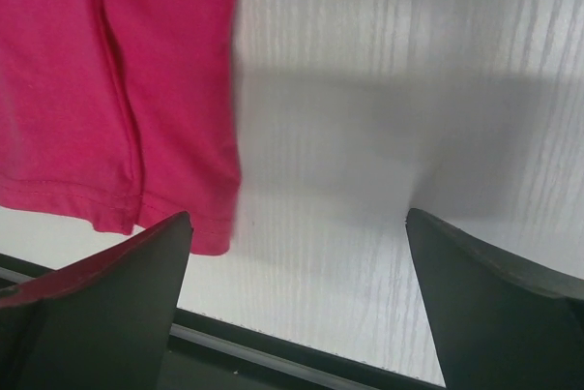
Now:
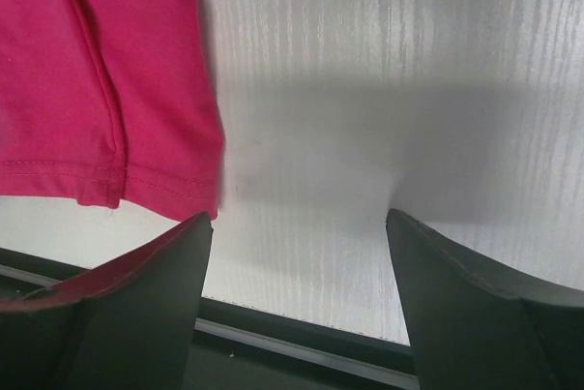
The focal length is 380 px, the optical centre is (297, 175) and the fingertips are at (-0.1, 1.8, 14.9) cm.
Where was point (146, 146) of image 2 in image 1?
[163, 178]
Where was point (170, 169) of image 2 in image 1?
[187, 203]
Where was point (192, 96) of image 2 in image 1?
[214, 138]
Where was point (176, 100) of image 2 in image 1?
[198, 139]
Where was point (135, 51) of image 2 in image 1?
[161, 91]
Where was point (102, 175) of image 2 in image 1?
[119, 203]
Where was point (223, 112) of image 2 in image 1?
[242, 149]
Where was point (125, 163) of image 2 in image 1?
[141, 191]
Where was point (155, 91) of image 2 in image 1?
[177, 129]
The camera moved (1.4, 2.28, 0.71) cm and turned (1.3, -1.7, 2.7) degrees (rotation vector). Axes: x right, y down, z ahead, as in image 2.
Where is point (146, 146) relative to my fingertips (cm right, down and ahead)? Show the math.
Match in image 1: (163, 178)
Lens distortion: small
Corrected for the turn = (163, 178) rotated by (-1.3, 1.7, -2.7) degrees = (176, 193)
Parallax in y = 193 - 146 = 47 px
Pixels from centre = 193 - 175 = 18 px
Depth = (focal length * move down - pixels from centre * move ahead) / parallax = (380 * 2.28 - 18 * 0.71) / 47 = (866.4 - 12.78) / 47 = 853.62 / 47 = 18.2 cm
Right of the camera = (x - centre x) * depth / focal length = (146 - 297) * 18.2 / 380 = -7.2 cm
Down from the camera = (y - centre y) * depth / focal length = (146 - 175) * 18.2 / 380 = -1.4 cm
From the fingertips = (right, down, depth) - fingertips = (-7.2, -1.4, 18.2) - (-0.1, 1.8, 14.9) = (-7.1, -3.2, 3.3) cm
Between the fingers? no
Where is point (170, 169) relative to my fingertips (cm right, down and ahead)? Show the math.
Match in image 1: (187, 203)
Lens distortion: small
Corrected for the turn = (187, 203) rotated by (-1.3, 1.7, -2.7) degrees = (201, 216)
Parallax in y = 216 - 169 = 47 px
Pixels from centre = 216 - 175 = 41 px
Depth = (focal length * move down - pixels from centre * move ahead) / parallax = (380 * 2.28 - 41 * 0.71) / 47 = (866.4 - 29.11) / 47 = 837.29 / 47 = 17.8 cm
Right of the camera = (x - centre x) * depth / focal length = (170 - 297) * 17.8 / 380 = -5.9 cm
Down from the camera = (y - centre y) * depth / focal length = (169 - 175) * 17.8 / 380 = -0.3 cm
From the fingertips = (right, down, depth) - fingertips = (-5.9, -0.3, 17.8) - (-0.1, 1.8, 14.9) = (-5.8, -2.1, 2.9) cm
Between the fingers? no
